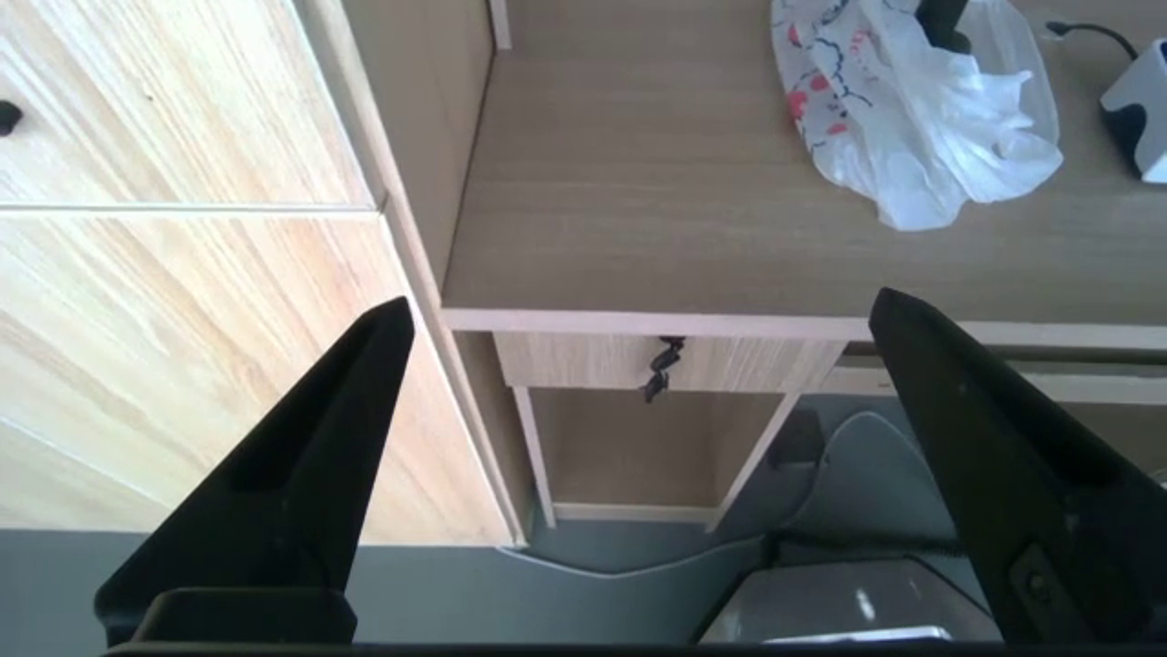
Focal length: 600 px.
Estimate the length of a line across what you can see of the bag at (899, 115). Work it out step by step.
Physical size: about 20.8 cm
Opposite edges: (792, 115), (1058, 115)
Size in pixels = 1058 - 792 = 266 px
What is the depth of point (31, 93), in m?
0.270
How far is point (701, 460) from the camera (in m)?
0.988
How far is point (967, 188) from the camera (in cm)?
42.7
